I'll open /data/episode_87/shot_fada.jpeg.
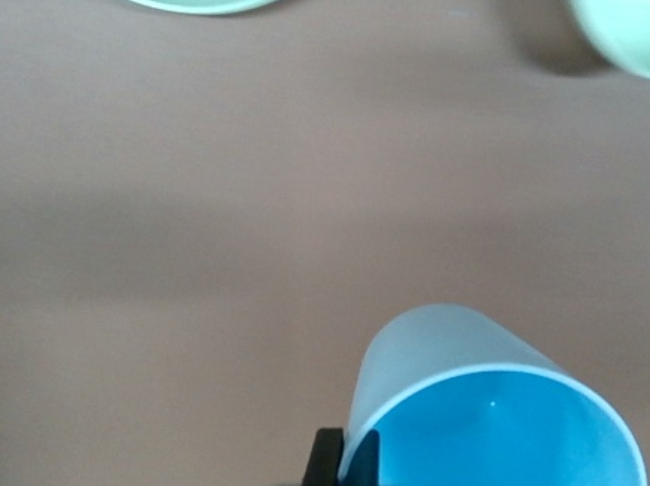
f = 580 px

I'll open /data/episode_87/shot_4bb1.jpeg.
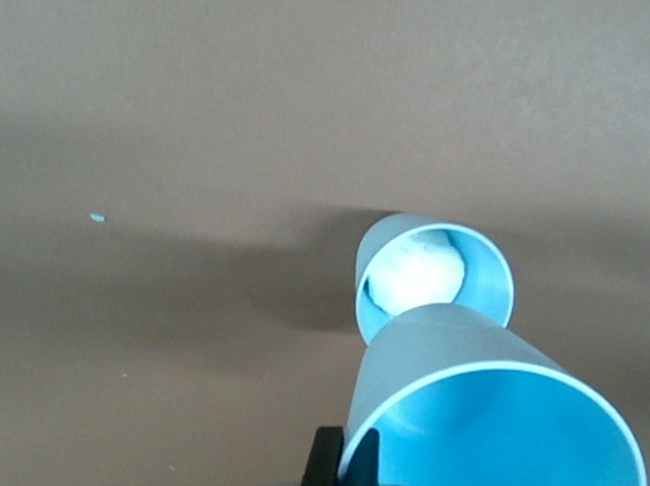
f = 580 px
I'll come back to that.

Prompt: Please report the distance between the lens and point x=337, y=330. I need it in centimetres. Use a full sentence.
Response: The distance between the camera and point x=337, y=330 comes out to 35.2 centimeters.

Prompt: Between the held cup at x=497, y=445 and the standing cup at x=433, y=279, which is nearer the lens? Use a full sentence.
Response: Comparing the standing cup at x=433, y=279 and the held cup at x=497, y=445, the smaller distance from the camera belongs to the held cup.

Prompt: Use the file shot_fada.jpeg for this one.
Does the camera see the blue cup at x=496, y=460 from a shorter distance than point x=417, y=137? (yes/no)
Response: Yes.

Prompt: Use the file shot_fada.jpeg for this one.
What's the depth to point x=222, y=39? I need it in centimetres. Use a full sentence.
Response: The depth of point x=222, y=39 is 34.1 centimeters.

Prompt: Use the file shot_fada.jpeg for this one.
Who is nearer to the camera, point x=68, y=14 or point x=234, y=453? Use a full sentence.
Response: Comparing point x=68, y=14 with point x=234, y=453, the nearer to the camera is point x=68, y=14.

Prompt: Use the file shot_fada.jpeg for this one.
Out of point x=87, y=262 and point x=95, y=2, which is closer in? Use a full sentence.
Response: Comparing how far point x=87, y=262 and point x=95, y=2 are from the camera, the nearer is point x=95, y=2.

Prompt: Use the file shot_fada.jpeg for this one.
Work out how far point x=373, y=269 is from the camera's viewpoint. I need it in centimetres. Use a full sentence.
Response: Measured from the camera, point x=373, y=269 is 39.2 centimeters away.

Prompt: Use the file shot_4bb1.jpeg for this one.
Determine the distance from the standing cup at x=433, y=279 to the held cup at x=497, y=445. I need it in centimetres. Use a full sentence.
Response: The vector from the standing cup at x=433, y=279 to the held cup at x=497, y=445 has a length of 13.6 centimeters.

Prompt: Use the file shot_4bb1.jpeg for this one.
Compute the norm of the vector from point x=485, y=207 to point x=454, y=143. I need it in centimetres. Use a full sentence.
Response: The straight-line distance between point x=485, y=207 and point x=454, y=143 is 4.3 centimeters.

